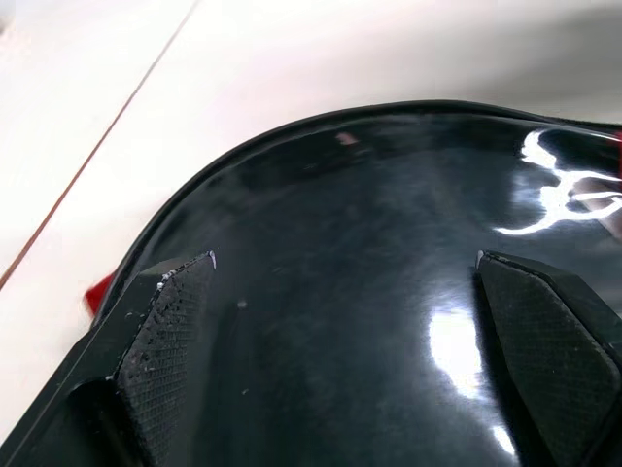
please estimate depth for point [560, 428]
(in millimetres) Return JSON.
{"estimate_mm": 67}
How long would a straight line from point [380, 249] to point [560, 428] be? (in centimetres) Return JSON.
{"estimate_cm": 6.0}
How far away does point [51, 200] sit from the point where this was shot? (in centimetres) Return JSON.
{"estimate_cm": 15.9}
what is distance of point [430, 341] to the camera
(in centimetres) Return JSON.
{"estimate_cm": 9.6}
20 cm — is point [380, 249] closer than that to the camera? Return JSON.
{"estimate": true}
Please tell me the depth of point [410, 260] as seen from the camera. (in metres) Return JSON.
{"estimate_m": 0.110}
